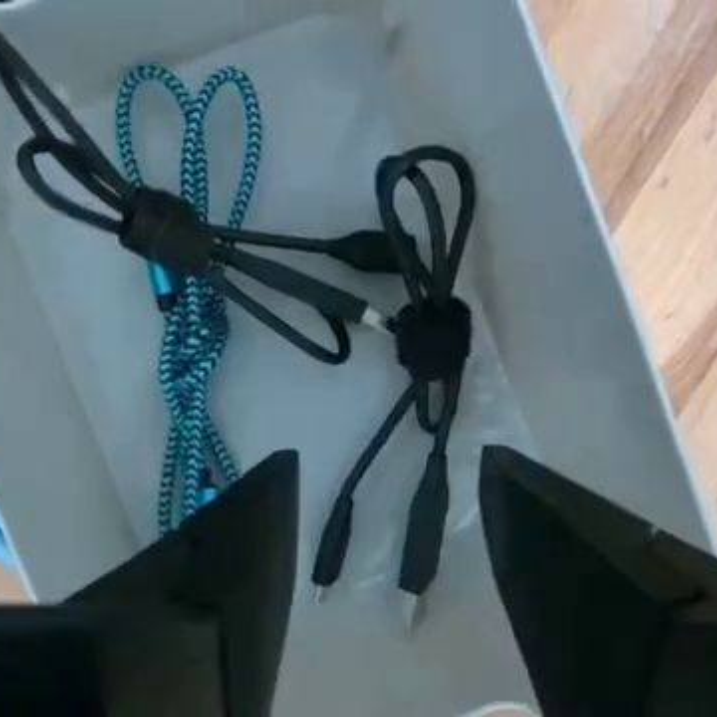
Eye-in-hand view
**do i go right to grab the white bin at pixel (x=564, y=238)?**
yes

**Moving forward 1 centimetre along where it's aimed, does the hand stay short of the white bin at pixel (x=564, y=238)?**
yes

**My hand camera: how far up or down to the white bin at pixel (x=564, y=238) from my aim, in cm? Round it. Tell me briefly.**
Nudge it 3 centimetres up.

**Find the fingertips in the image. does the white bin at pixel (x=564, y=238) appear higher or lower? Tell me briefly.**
In the image, the white bin at pixel (x=564, y=238) appears higher than the fingertips.

